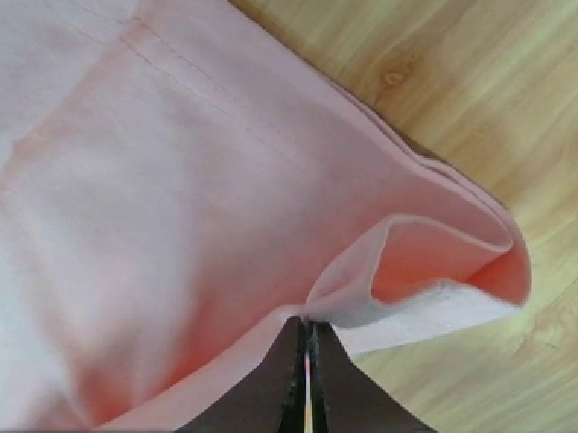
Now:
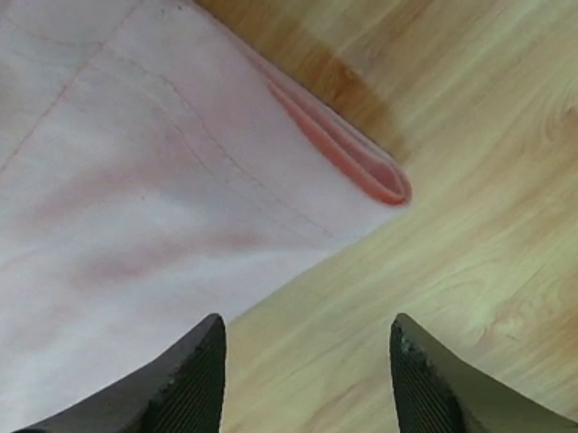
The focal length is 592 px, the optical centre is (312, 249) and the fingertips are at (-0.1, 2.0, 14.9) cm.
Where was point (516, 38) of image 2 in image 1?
[553, 42]
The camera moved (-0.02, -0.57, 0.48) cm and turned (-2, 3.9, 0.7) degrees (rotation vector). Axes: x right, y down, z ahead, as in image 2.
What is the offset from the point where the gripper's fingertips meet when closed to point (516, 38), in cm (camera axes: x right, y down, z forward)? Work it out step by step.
In image 1: (553, 42)
Lens distortion: small
Without the rotation = (553, 42) rotated by (2, -3.9, -0.7) degrees = (507, 21)
Parallax in y = 21 - 38 = -17 px
Pixels from centre = 21 - 249 = -228 px
Depth = (focal length × move down - pixels from centre × move ahead) / parallax = (592 × (-0.57) - (-228) × 0.48) / (-17) = (-337.44 - (-109.44)) / (-17) = -228 / (-17) = 13.4 cm
Right of the camera = (x - centre x) × depth / focal length = (516 - 312) × 13.4 / 592 = 4.6 cm
Down from the camera = (y - centre y) × depth / focal length = (38 - 249) × 13.4 / 592 = -4.8 cm
Offset = (right, down, depth) - fingertips = (4.6, -4.8, 13.4) - (-0.1, 2.0, 14.9) = (4.7, -6.8, -1.5) cm
Between the fingers? no
